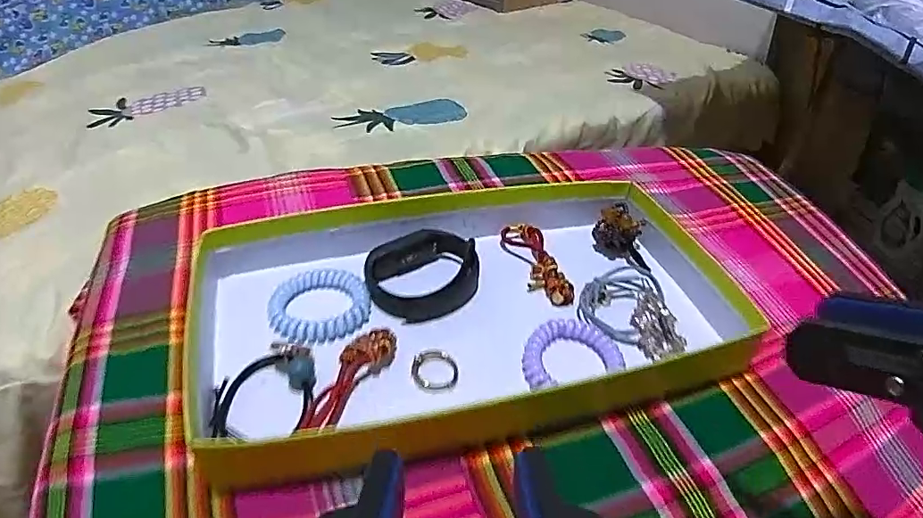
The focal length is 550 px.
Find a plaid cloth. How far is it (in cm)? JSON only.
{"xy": [768, 481], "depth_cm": 22.2}
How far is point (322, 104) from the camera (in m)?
0.704
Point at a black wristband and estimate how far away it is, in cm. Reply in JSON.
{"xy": [420, 247], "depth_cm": 31.2}
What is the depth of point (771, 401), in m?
0.259
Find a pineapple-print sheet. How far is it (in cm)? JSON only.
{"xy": [416, 74], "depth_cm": 81.1}
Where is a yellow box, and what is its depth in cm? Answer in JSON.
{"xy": [232, 464], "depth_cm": 19.4}
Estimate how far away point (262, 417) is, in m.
0.235
